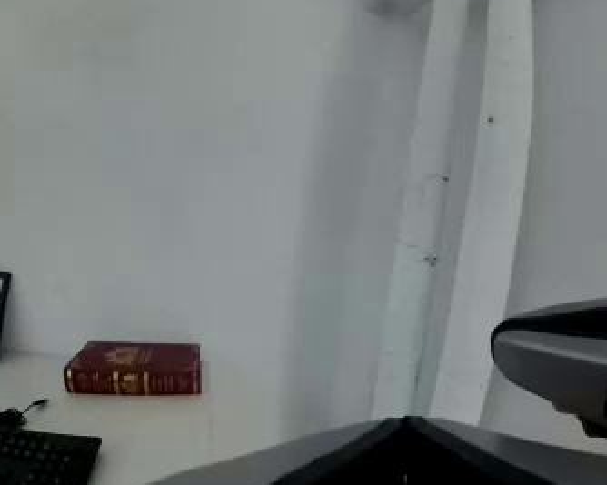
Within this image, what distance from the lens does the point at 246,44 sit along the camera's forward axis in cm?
70.7

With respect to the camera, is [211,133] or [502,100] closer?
[502,100]

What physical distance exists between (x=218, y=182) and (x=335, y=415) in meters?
0.759

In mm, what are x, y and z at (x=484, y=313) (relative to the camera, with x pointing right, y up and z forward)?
(253, -100, 323)

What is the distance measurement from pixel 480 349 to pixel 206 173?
700 millimetres

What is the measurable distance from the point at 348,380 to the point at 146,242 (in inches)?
26.78

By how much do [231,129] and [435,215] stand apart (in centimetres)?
54.4

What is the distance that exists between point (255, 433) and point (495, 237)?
807mm

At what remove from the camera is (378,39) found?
81.6 centimetres

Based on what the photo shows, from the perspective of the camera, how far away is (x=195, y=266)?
692 mm

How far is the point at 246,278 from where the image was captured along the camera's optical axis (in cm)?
72.5

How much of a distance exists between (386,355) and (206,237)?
50.6 centimetres

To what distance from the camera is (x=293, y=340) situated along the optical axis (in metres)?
0.756

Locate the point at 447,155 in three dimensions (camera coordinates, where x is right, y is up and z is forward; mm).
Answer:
(251, 168, 444)

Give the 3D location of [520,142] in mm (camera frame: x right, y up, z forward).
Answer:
(314, 167, 321)

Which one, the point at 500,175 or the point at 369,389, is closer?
the point at 500,175

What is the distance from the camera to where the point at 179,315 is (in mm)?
678

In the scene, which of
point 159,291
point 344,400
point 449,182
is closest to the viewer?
point 449,182

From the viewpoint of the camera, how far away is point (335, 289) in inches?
31.19

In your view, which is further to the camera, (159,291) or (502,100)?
(159,291)

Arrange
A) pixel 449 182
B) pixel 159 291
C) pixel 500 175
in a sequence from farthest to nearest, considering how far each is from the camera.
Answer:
pixel 159 291
pixel 449 182
pixel 500 175

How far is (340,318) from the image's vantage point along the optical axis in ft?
2.611

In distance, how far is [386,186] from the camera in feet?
2.740
